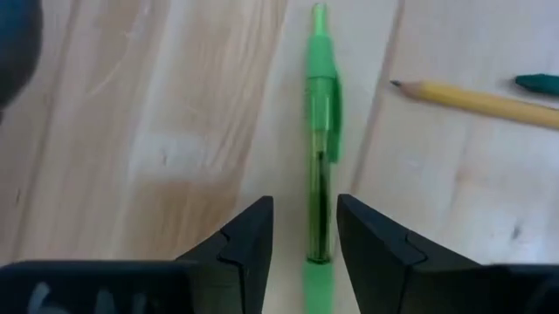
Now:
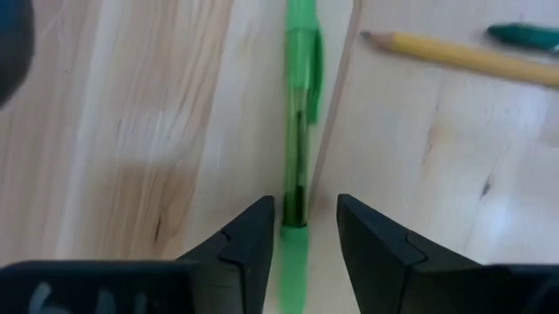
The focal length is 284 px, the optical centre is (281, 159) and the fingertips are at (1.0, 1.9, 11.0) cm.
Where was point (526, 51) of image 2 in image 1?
[552, 99]
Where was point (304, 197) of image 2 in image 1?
[327, 234]
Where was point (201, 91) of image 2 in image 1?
[241, 130]
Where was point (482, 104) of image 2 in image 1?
[511, 149]
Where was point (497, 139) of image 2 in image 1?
[526, 185]
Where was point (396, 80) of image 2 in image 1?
[425, 126]
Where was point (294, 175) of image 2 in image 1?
[318, 211]
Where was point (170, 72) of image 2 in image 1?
[214, 113]
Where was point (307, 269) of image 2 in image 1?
[332, 304]
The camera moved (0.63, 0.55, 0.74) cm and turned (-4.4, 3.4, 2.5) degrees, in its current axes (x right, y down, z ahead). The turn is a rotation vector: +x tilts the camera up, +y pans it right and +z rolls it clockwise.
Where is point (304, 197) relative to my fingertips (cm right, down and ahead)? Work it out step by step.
Same point in image 1: (327, 234)
Lens distortion: small
Without the rotation = (327, 234) rotated by (4.4, -3.4, -2.5) degrees = (312, 209)
Parallax in y = 209 − 197 = 12 px
Pixels from centre = 209 − 159 = 50 px
Depth = (focal length × move down − pixels from centre × move ahead) ÷ parallax = (284 × 0.55 − 50 × 0.74) ÷ 12 = (156.2 − 37) ÷ 12 = 119.2 ÷ 12 = 9.9 cm
Right of the camera = (x − centre x) × depth ÷ focal length = (304 − 281) × 9.9 ÷ 284 = 0.8 cm
Down from the camera = (y − centre y) × depth ÷ focal length = (197 − 159) × 9.9 ÷ 284 = 1.3 cm
From the fingertips = (right, down, depth) − fingertips = (0.8, 1.3, 9.9) − (1.0, 1.9, 11.0) = (-0.2, -0.6, -1.1) cm
Between the fingers? yes
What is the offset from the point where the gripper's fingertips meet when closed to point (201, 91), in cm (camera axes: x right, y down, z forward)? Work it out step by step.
Same point in image 1: (241, 130)
Lens distortion: small
Without the rotation = (241, 130) rotated by (4.4, -3.4, -2.5) degrees = (221, 110)
Parallax in x = 221 − 201 = 20 px
Pixels from centre = 221 − 281 = -60 px
Depth = (focal length × move right − pixels from centre × move ahead) ÷ parallax = (284 × 0.63 − (-60) × 0.74) ÷ 20 = (178.92 − (-44.4)) ÷ 20 = 223.32 ÷ 20 = 11.2 cm
Right of the camera = (x − centre x) × depth ÷ focal length = (201 − 281) × 11.2 ÷ 284 = -3.2 cm
Down from the camera = (y − centre y) × depth ÷ focal length = (91 − 159) × 11.2 ÷ 284 = -2.7 cm
From the fingertips = (right, down, depth) − fingertips = (-3.2, -2.7, 11.2) − (1.0, 1.9, 11.0) = (-4.2, -4.6, 0.2) cm
Between the fingers? no
